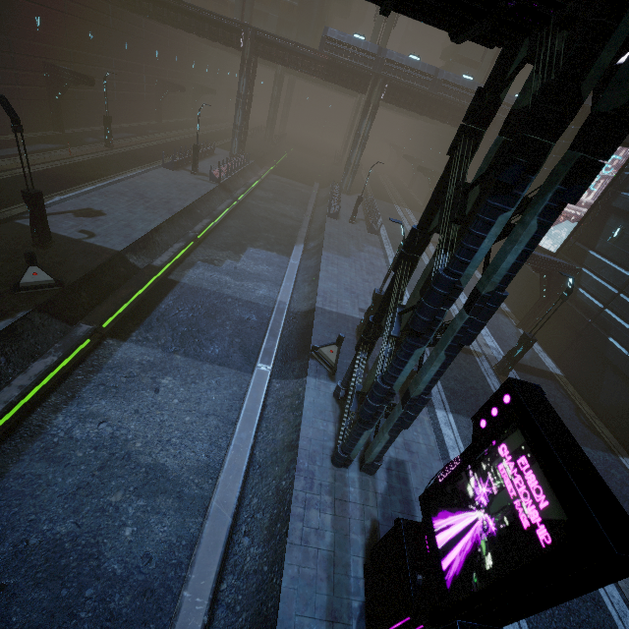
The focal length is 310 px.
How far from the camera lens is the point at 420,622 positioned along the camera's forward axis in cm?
575

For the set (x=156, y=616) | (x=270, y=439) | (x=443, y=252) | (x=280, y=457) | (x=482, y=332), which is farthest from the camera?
(x=482, y=332)

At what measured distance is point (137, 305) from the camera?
46.8ft

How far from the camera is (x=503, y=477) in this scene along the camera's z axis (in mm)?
4543

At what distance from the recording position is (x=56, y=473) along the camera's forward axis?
830cm

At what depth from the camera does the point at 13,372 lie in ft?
32.6

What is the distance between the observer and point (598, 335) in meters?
16.5

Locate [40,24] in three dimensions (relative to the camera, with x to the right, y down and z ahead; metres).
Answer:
(-20.59, -21.85, 23.66)

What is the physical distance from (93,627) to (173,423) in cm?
482

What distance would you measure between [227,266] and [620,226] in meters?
22.1

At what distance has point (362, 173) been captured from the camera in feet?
182

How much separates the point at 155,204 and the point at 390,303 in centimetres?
1902

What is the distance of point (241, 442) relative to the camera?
31.6 ft

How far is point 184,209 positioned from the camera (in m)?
21.8

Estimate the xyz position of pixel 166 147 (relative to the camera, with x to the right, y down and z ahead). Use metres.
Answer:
(-15.46, -17.41, 32.88)

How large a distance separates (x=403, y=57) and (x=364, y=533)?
127 feet

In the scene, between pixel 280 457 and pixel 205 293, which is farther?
pixel 205 293

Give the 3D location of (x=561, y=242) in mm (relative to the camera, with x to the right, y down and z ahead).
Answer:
(16038, -4687, 20406)

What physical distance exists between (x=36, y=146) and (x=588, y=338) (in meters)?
38.2

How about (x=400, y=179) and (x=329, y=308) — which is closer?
(x=329, y=308)

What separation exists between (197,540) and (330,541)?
3.40 meters

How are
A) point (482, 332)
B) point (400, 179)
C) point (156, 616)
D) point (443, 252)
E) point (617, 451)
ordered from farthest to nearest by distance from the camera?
point (400, 179) → point (482, 332) → point (617, 451) → point (156, 616) → point (443, 252)
